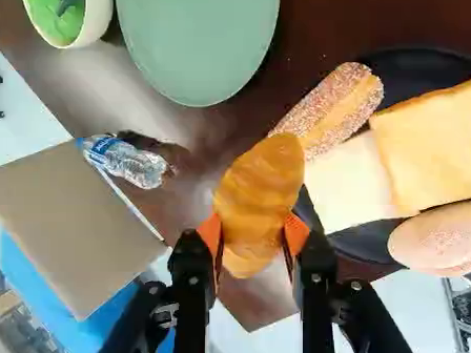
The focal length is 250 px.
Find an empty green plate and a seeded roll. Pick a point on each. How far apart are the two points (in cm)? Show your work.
Empty green plate: pixel (198, 7), depth ~ 32.8 cm
Seeded roll: pixel (338, 108), depth ~ 24.0 cm
Offset across the image ~ 21.9 cm
Depth offset = 32.8 - 24.0 = 8.8 cm
Distance = sqrt(offset across the image**2 + depth offset**2) = sqrt(21.9**2 + 8.8**2) = 23.6 cm
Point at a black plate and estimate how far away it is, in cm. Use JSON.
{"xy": [421, 64], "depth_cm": 24.6}
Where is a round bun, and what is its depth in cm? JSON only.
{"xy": [450, 237], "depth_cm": 24.3}
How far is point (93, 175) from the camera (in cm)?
81.5
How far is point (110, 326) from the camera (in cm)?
173.4
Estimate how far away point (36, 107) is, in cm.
185.8
